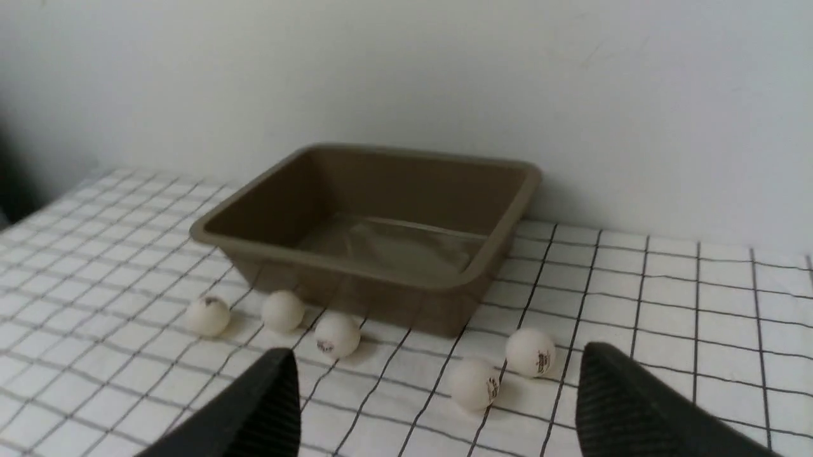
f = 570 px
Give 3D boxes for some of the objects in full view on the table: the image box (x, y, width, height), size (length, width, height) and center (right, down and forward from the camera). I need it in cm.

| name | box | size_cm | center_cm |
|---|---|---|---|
| white ball | [448, 358, 52, 53] | [3.9, 3.3, 2.8] | [5.4, 12.8, 45.8] |
| white ball | [506, 329, 50, 49] | [3.9, 3.0, 3.0] | [10.3, 10.8, 47.3] |

